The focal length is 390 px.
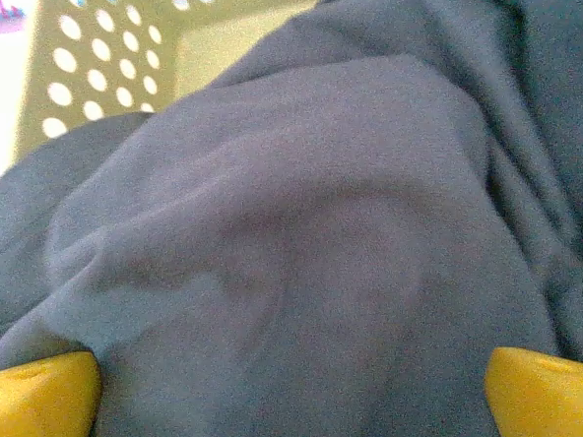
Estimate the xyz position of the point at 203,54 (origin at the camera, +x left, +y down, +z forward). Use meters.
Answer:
(0.051, -0.094, 0.222)

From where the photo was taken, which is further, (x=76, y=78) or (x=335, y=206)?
(x=76, y=78)

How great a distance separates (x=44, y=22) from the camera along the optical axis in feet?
0.474

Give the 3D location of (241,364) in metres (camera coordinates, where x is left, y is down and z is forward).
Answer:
(0.011, 0.032, 0.083)

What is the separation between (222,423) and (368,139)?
7.2 centimetres

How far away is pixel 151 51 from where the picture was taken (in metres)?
0.206

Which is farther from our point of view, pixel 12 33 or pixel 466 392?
pixel 12 33

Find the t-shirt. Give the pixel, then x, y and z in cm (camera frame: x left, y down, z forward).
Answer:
(299, 243), at (-0.2, 0.6, 9.0)

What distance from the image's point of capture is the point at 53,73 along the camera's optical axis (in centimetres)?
14.8

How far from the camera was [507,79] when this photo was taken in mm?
112

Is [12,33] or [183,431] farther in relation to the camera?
[12,33]

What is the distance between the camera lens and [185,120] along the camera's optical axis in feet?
0.340

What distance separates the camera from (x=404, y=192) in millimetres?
92

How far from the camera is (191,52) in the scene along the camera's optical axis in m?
0.225

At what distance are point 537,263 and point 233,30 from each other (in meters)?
0.192

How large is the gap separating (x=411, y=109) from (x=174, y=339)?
80 millimetres

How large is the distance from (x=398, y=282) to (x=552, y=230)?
0.052 metres

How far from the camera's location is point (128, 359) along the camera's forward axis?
84 mm
